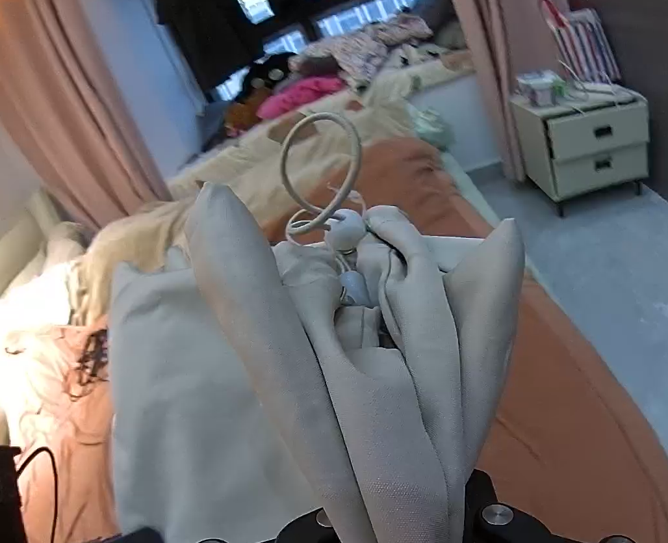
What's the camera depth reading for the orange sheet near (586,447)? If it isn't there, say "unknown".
Approx. 12.3 in.
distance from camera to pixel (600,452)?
Approx. 11.8 in.
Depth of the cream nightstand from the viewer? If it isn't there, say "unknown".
Approx. 43.6 in.
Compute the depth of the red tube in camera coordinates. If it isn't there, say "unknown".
unknown
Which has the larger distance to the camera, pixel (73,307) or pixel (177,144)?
Pixel (177,144).
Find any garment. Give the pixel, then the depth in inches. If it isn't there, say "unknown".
(391,382), 3.2 in
